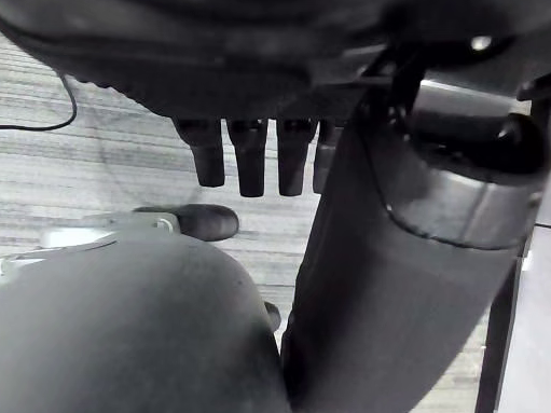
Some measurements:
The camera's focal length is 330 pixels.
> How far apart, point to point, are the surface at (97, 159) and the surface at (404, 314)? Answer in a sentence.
They're about 0.655m apart.
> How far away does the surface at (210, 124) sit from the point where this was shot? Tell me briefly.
Approximately 0.122m.
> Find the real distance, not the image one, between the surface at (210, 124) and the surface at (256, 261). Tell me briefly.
Approximately 0.560m.
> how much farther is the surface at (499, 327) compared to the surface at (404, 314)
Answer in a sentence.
Depth difference is 0.666m.
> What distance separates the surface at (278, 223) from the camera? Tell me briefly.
0.659m, roughly.
